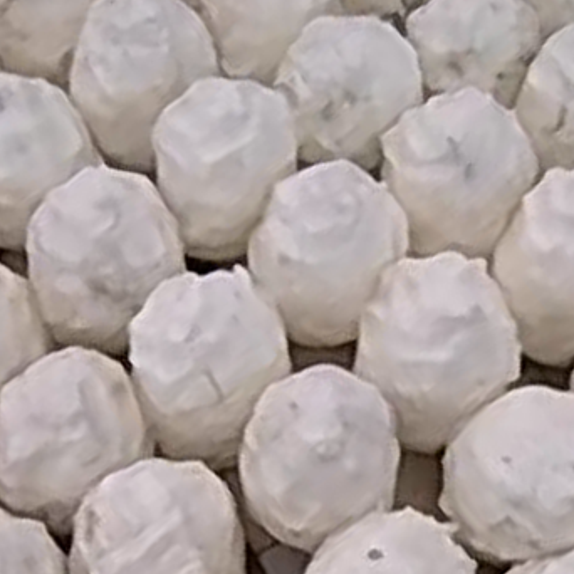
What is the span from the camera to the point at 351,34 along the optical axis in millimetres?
730

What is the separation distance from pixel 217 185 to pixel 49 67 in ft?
0.533

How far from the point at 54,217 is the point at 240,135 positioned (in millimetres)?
110

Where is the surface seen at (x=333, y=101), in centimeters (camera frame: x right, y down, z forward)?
(2.6, -10.4, 72.9)

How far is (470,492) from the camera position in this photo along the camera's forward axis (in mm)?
663

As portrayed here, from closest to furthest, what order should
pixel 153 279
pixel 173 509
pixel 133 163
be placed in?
pixel 173 509 < pixel 153 279 < pixel 133 163

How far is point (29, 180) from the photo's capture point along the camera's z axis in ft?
2.405

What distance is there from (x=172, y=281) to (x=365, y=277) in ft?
0.341

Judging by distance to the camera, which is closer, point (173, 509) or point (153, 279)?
point (173, 509)

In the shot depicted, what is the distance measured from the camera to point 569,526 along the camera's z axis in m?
0.642

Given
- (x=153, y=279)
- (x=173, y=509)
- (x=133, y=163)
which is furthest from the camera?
(x=133, y=163)

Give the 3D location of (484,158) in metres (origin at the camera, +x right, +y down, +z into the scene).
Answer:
(0.108, -0.070, 0.708)

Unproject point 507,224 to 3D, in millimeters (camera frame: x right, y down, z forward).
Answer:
(123, -35, 724)

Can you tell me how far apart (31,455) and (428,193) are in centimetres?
25.2

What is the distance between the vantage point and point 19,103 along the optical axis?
2.407ft

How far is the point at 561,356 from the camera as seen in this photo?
74.4 cm

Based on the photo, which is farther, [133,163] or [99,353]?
[133,163]

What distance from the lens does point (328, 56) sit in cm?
72.9

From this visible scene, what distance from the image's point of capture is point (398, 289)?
27.24 inches

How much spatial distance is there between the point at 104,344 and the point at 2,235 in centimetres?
10.6

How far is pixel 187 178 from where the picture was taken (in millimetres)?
726

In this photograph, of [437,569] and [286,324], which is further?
[286,324]

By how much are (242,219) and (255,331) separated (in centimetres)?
7.5
